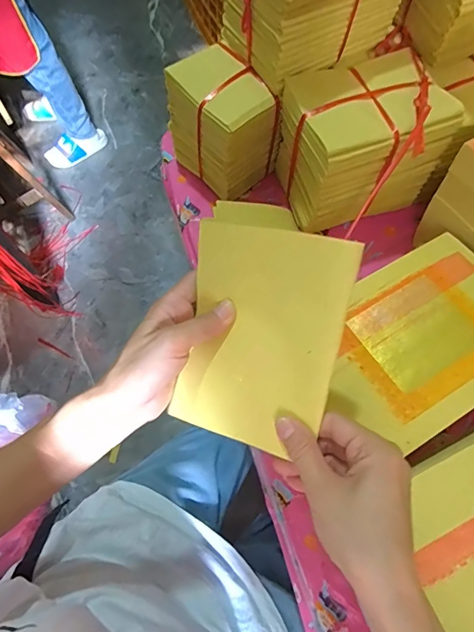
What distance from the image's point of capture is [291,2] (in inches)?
15.80

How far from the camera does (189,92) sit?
49.7 centimetres

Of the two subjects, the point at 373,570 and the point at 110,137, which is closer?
the point at 373,570

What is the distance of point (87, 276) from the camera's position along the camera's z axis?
1410 mm

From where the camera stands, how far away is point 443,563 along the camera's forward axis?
31.9 cm

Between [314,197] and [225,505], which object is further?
[225,505]

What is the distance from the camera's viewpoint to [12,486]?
1.009 ft

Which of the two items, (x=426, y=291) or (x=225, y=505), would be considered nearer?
(x=426, y=291)

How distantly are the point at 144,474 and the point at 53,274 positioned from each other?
40.01 inches

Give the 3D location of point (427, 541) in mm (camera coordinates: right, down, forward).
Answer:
(147, 174, 324)

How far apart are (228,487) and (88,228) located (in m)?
1.155

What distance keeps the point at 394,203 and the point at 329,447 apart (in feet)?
1.288

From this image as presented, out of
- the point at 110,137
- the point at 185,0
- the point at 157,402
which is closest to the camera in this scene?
the point at 157,402

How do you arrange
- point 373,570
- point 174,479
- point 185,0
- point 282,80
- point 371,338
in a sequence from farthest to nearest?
point 185,0
point 174,479
point 282,80
point 371,338
point 373,570

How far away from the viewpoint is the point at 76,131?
1.515 metres

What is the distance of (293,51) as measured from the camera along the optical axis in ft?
1.487

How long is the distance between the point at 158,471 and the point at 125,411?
35.7cm

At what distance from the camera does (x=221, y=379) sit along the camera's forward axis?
0.326 meters

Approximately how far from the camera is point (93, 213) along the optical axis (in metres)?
1.530

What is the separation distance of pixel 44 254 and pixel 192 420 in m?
1.341

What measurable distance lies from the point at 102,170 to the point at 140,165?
0.156 m

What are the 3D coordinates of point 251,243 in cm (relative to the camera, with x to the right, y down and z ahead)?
(1.0, -5.2, 30.2)

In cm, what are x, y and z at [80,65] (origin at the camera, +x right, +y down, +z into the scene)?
(-65.9, -105.5, 176.7)
